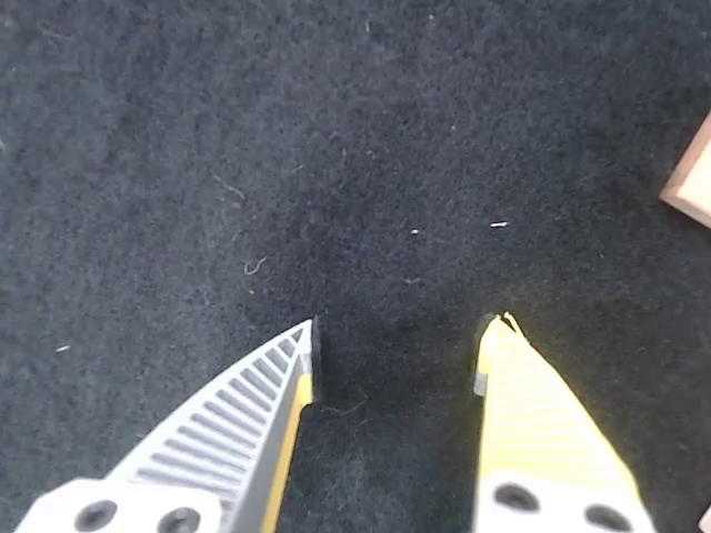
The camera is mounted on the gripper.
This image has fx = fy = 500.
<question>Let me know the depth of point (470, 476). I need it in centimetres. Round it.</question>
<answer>13 centimetres</answer>
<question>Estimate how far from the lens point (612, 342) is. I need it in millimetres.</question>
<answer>128 millimetres</answer>
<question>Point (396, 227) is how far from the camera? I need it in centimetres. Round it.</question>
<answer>12 centimetres</answer>
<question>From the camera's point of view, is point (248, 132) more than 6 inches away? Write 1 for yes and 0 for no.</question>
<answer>0</answer>
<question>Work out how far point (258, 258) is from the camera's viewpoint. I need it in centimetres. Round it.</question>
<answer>12 centimetres</answer>
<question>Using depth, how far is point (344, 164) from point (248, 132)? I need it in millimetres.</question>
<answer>24 millimetres</answer>
